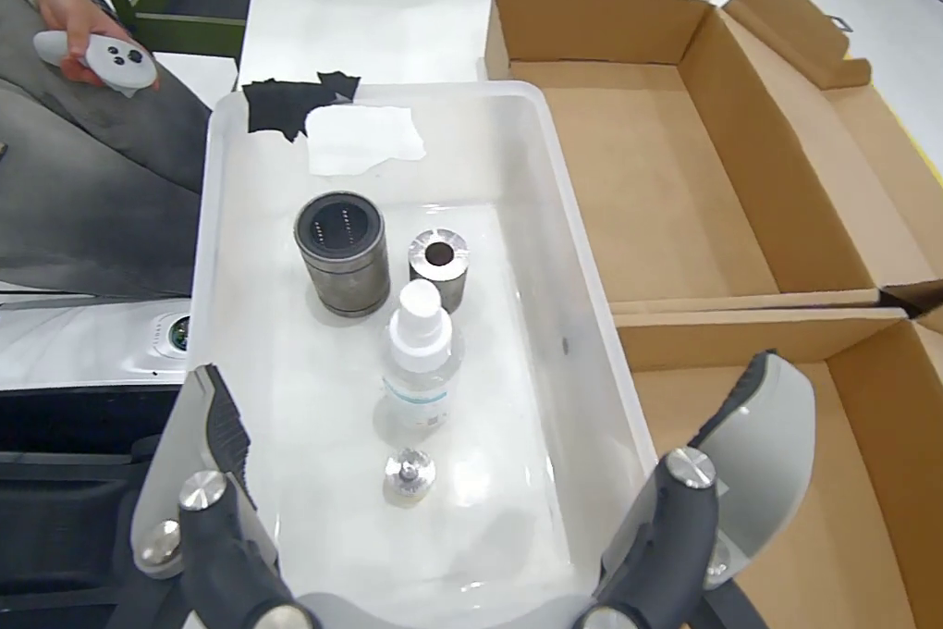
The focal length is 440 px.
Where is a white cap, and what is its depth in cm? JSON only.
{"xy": [422, 326], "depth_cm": 18.8}
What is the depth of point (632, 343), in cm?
26.7
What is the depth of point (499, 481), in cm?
27.4
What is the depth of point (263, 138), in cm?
27.6
